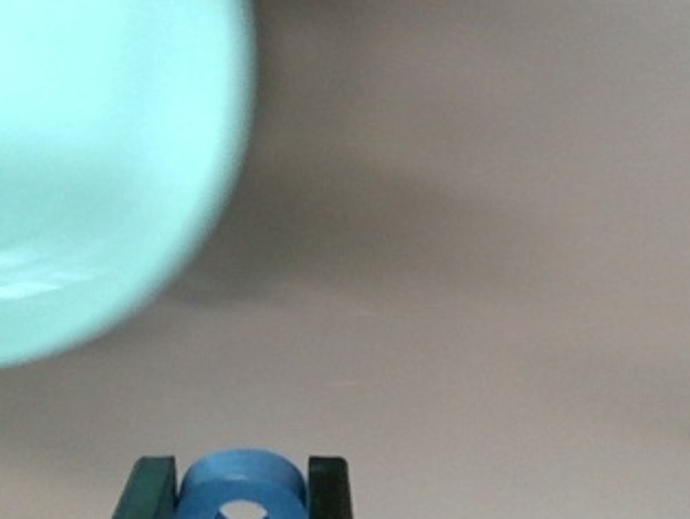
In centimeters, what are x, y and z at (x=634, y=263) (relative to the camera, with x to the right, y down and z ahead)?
(8.5, 0.1, 25.7)

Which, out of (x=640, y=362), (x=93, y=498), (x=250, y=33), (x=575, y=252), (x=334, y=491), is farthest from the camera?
(x=93, y=498)

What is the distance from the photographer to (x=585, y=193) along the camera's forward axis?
243mm

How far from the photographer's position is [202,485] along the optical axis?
152 mm

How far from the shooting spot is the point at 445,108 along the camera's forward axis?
0.749 feet

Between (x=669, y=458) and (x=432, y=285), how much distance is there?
0.110m

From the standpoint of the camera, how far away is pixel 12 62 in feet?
0.699

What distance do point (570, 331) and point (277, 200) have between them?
10.1 cm

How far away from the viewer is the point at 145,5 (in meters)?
0.203

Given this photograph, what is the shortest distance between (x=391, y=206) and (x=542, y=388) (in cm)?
8.5

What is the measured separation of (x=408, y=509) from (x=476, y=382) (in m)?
0.063

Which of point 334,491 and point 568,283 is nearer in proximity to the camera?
point 334,491

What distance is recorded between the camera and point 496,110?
0.750ft

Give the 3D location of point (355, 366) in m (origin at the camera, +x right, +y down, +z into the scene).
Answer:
(0.003, 0.034, 0.278)

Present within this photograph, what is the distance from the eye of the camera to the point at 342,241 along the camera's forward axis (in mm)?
251

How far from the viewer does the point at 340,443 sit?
0.297 meters

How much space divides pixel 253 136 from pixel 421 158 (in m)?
0.047

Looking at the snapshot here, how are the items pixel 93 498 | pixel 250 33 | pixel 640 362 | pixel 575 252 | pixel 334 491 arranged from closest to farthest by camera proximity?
pixel 334 491 → pixel 250 33 → pixel 575 252 → pixel 640 362 → pixel 93 498

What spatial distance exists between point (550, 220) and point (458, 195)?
0.028m

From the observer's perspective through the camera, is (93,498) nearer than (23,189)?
No

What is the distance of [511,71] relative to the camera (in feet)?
0.730

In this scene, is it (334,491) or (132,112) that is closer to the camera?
(334,491)

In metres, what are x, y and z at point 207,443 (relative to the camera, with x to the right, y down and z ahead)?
(-0.048, 0.063, 0.296)
